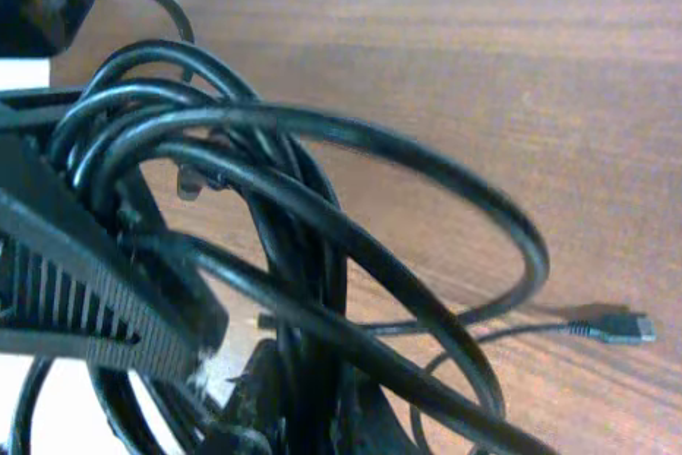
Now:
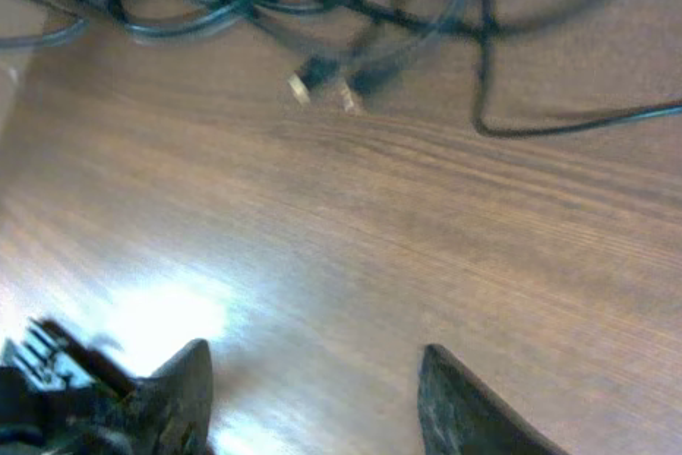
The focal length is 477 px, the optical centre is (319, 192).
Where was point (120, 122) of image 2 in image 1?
hidden
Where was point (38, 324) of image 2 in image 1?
out of view
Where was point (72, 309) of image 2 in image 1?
out of view
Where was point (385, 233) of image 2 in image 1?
hidden
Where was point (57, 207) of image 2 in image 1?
out of view
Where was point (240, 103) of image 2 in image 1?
[199, 205]
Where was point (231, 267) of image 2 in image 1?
hidden
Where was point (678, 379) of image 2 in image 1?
out of view
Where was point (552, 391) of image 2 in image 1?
out of view
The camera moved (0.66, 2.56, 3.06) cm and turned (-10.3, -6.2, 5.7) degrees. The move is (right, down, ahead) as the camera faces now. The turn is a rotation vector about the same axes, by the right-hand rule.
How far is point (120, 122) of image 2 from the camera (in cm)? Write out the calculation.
Same point in image 1: hidden, so can't triangulate
Estimated depth ≈ 67.0 cm
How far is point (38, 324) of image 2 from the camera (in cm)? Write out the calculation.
Same point in image 1: out of view, so can't triangulate
Estimated depth ≈ 63.9 cm
